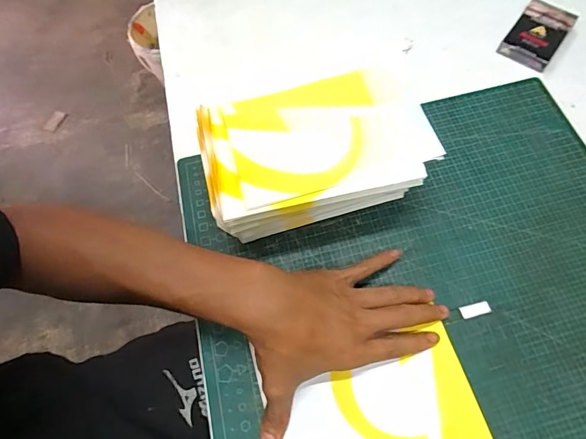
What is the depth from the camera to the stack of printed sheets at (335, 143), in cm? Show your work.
Edges: (205, 182), (426, 118)
Actual size parallel to the image plane ≈ 23.1 cm
Size in pixels = √((426 - 205)² + (182 - 118)²) = 230 px
Focal length ≈ 400 px
Depth = focal length × actual size / size in pixels = 400 × 23.1 / 230 = 40.2 cm
